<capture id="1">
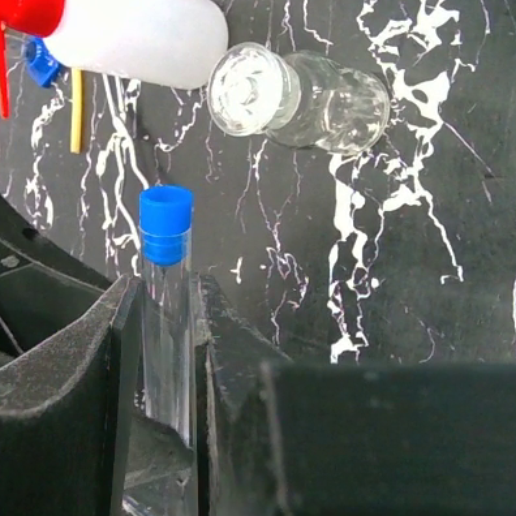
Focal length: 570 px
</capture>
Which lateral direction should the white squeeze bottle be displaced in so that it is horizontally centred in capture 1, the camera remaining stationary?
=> right
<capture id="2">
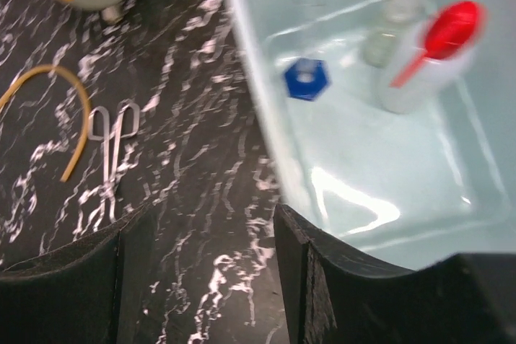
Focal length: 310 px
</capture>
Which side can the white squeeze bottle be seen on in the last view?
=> right
